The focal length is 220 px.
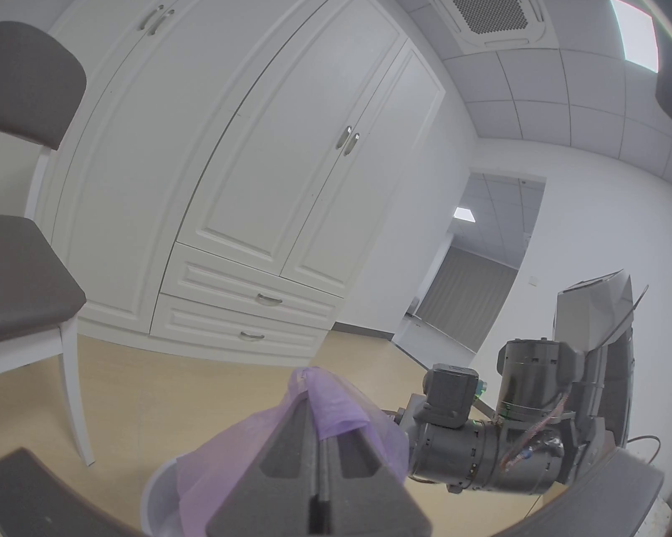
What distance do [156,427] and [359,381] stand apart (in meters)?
1.10

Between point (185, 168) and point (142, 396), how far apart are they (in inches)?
27.73

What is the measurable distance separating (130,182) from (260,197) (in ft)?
1.35

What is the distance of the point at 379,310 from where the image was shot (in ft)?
7.34

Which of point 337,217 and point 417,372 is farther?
point 417,372

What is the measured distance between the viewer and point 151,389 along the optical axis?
1.544 ft

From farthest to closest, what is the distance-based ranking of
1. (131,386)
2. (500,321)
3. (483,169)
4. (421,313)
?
1. (421,313)
2. (483,169)
3. (500,321)
4. (131,386)

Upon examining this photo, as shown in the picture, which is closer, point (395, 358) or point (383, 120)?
point (383, 120)

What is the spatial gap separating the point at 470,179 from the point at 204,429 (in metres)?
4.42

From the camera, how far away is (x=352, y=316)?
202.1cm

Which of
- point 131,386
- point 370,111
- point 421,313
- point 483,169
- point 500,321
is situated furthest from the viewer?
point 421,313

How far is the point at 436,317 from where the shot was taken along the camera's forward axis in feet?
19.39

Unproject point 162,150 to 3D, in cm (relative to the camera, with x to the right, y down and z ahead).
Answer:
(-48.5, -34.9, 46.0)

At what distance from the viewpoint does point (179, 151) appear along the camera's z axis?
49.0 centimetres

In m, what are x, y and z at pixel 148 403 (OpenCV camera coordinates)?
(-0.545, 0.393, 0.421)

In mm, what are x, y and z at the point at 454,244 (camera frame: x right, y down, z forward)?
(3746, -788, 6406)

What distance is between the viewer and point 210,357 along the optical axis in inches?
30.13

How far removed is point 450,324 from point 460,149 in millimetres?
4884

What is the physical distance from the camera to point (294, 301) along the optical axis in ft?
2.96

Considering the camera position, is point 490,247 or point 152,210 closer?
point 152,210

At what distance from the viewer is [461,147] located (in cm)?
216.8

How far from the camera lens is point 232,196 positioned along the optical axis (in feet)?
2.07

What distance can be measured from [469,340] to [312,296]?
19.629 ft
